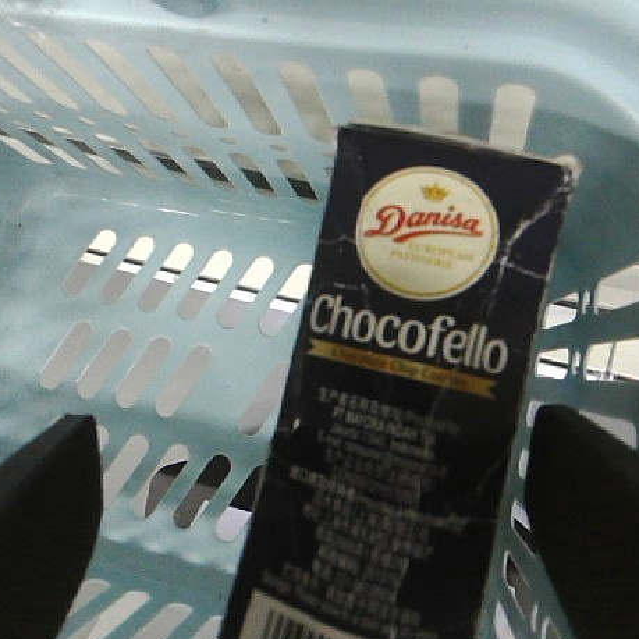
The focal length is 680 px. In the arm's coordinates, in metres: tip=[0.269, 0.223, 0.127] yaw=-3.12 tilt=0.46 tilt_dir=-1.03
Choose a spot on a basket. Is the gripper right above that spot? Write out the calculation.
Basket: at (99, 158)
Spot straight below the gripper: (396, 378)
Error right in the image ≈ -0.111 m
Error up in the image ≈ 0.082 m
Image right, in the arm's axes = (cos(yaw), sin(yaw)) = (cos(-3.12), sin(-3.12)) = (-1.000, -0.022)
Image up, in the arm's axes = (-sin(yaw), cos(yaw)) = (0.022, -1.000)
Move = error right × image right + error up × image up = -0.111 × (-1.000, -0.022) + 0.082 × (0.022, -1.000) = (0.113, -0.080) m
Target = tip + move = (0.269, 0.223) + (0.113, -0.080) = (0.382, 0.143) m
Distance to move = √(0.113² + (-0.080)²) = 0.138 m
Lined up (within 0.02 m)? 0.138 ≥ 0.02, so no
